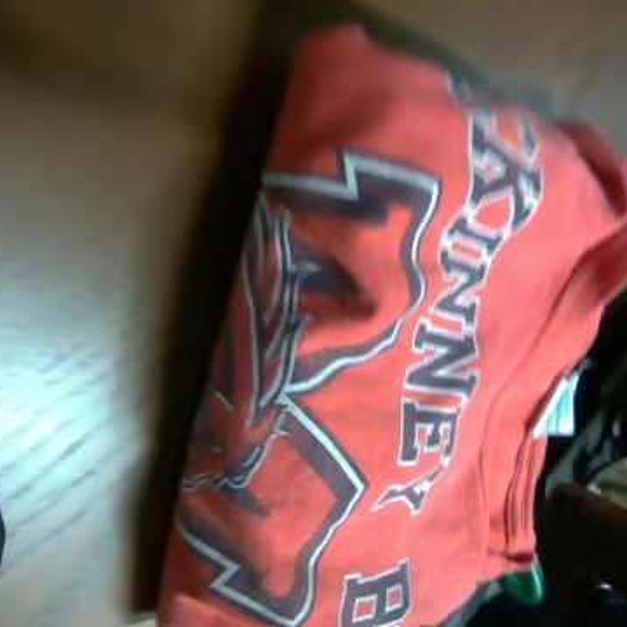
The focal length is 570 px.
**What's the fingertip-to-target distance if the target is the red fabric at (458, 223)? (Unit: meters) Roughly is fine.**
About 0.11 meters from the red fabric at (458, 223).

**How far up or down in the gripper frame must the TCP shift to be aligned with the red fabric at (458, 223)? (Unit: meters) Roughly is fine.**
It's 0.02 meters up in the gripper's frame.

